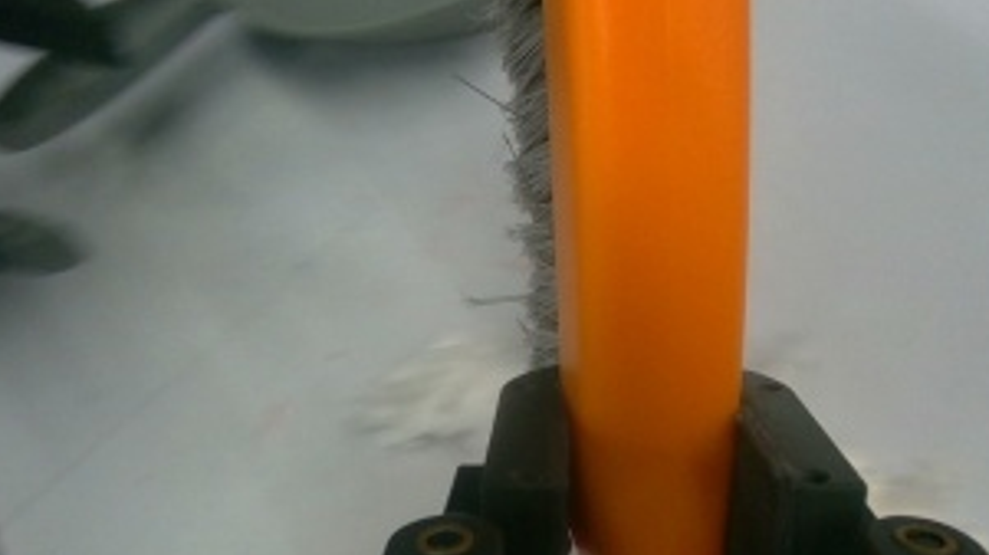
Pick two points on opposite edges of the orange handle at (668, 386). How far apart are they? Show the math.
Actual size: about 2.2 cm
Edges: (567, 389), (738, 385)
Size in pixels = sqrt((738 - 567)^2 + (389 - 385)^2) = 171 px
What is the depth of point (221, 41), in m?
0.293
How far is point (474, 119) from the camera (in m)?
0.251
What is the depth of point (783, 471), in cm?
7.6
